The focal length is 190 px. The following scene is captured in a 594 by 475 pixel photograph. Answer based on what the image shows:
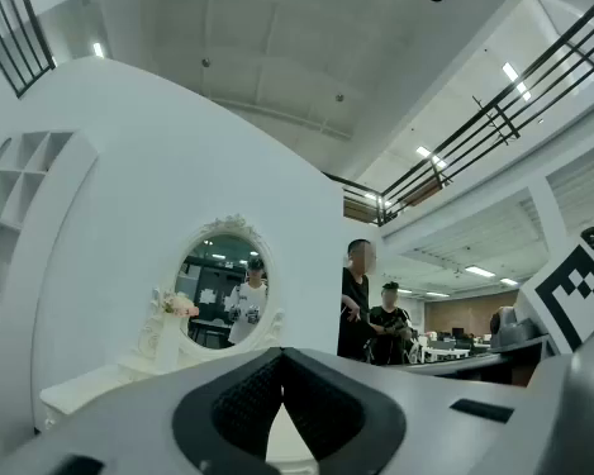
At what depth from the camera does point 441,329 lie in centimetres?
569.2

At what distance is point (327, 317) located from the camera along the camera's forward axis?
963 millimetres

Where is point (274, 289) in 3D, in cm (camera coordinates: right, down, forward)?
(-10.9, 25.2, 89.5)

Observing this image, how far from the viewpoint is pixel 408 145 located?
192.53 inches

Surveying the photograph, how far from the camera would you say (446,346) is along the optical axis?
4.533 metres

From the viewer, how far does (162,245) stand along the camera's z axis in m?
0.788

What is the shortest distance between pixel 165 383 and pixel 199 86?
590.6 cm

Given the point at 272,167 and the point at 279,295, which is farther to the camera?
the point at 272,167

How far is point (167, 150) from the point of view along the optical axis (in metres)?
0.995

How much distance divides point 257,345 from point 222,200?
29.60 inches

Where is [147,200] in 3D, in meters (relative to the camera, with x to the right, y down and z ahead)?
(-0.786, -0.212, 0.842)

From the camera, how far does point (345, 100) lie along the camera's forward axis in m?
4.105

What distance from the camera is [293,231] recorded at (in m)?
1.062

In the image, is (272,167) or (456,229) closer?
(272,167)

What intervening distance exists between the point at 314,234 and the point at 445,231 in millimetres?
2476

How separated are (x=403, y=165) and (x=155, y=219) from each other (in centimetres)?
629.9

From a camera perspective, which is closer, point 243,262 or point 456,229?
point 243,262
